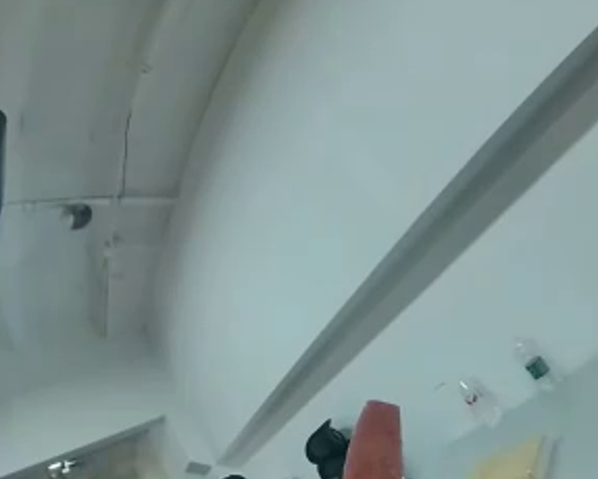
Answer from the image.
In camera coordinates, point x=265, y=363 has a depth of 1.63 m.
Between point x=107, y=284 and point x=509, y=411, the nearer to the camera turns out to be point x=509, y=411.
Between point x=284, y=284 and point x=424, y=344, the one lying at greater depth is point x=284, y=284.
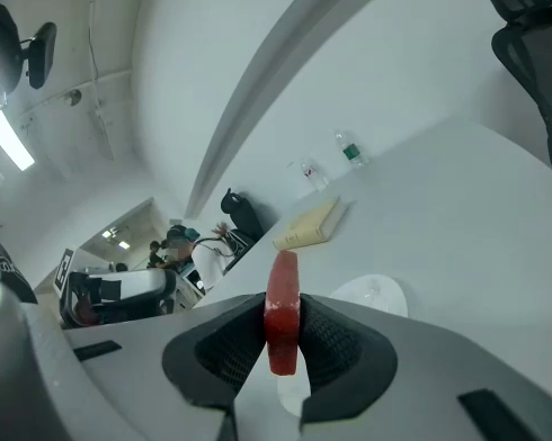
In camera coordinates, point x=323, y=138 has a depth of 0.80 m.
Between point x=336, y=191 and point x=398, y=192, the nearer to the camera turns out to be point x=398, y=192.
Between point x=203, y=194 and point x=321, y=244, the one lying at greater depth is point x=203, y=194.
